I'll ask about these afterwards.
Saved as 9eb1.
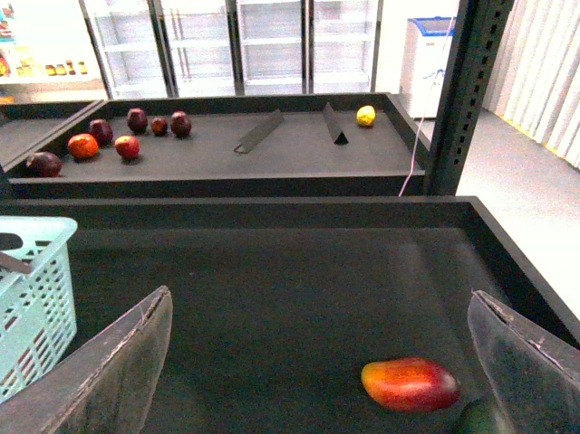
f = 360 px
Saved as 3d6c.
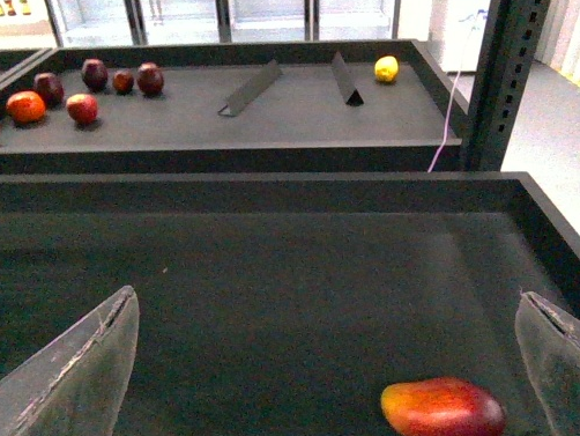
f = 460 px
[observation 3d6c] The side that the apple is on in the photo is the left.
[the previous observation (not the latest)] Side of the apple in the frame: left.
